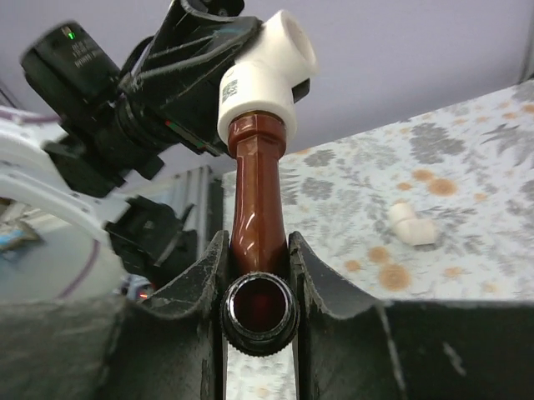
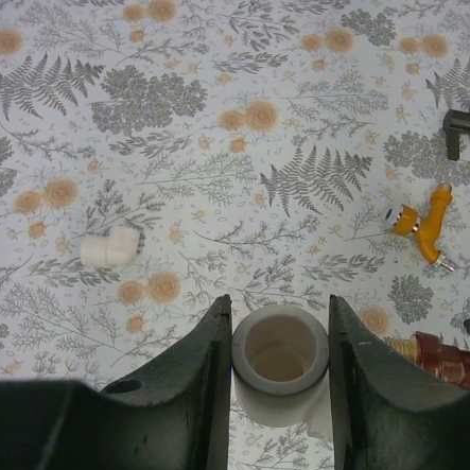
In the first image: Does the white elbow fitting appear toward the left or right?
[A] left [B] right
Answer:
B
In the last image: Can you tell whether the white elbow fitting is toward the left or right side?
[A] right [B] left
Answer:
B
